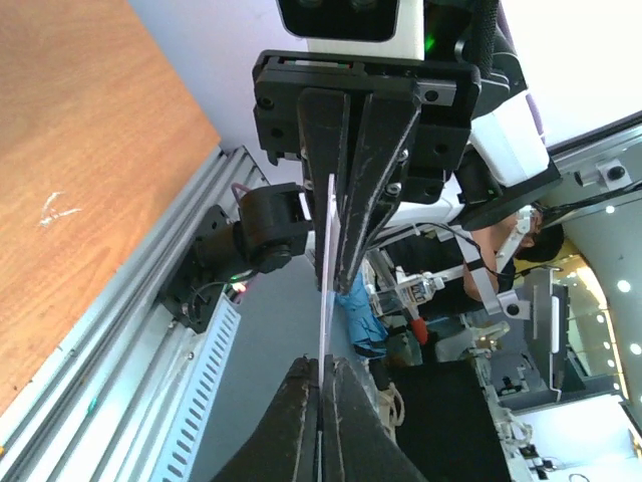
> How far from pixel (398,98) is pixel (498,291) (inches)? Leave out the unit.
29
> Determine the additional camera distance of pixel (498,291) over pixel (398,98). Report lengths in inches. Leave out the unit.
25
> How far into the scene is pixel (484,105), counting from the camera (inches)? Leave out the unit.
10
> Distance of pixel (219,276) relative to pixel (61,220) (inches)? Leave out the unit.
7
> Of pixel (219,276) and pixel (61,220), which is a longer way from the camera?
pixel (219,276)
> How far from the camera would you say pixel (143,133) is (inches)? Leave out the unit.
19
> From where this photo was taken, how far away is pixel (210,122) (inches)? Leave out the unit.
26
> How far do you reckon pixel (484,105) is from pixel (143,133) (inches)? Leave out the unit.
16
